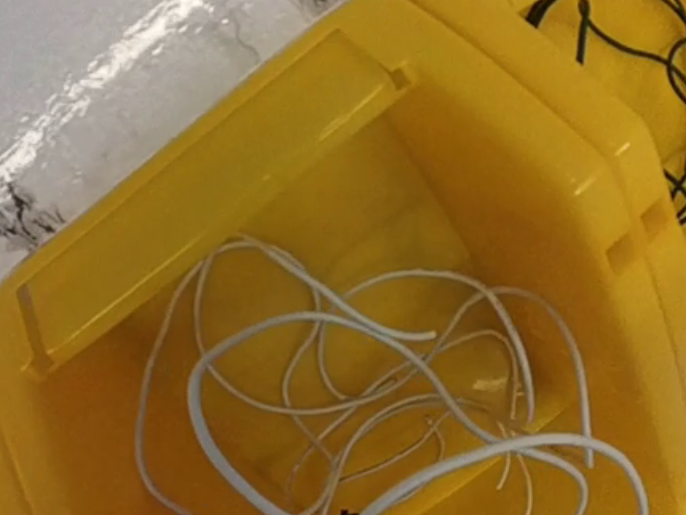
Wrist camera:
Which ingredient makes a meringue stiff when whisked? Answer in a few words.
Egg whites.
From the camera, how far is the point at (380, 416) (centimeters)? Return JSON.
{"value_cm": 17.4}
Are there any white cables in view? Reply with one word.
Yes
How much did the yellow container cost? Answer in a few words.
Can't tell from the photo.
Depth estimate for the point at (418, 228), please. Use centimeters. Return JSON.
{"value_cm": 15.9}
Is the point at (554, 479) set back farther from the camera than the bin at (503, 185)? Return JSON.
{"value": true}
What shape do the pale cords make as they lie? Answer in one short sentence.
They form loose, overlapping loops and curves.
